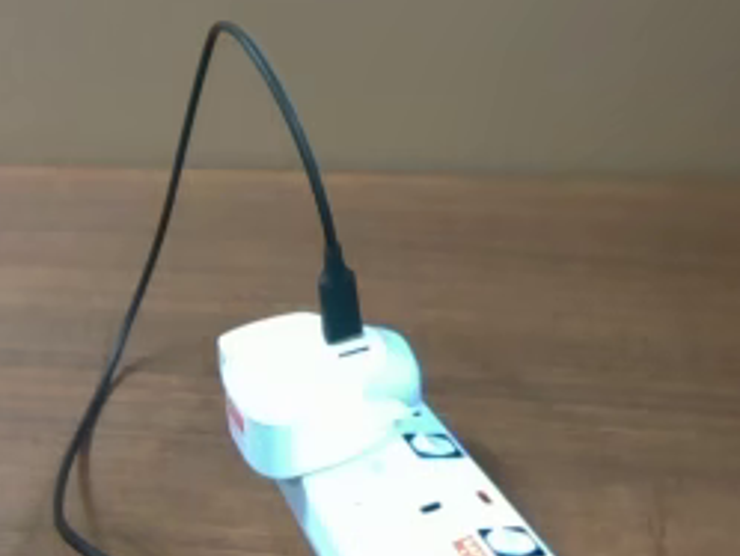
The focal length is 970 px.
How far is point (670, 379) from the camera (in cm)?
43.2
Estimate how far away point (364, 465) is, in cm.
34.2
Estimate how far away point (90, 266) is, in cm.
54.2
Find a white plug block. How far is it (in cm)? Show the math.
Position in the image: (319, 396)
Opposite edges: (227, 416), (410, 355)
Apparent span = sqrt((410 - 227)**2 + (416 - 355)**2) = 193 px
Actual span ~ 7.0 cm
Distance = focal length * actual span / apparent span = 970 * 7.0 / 193 = 35.2 cm
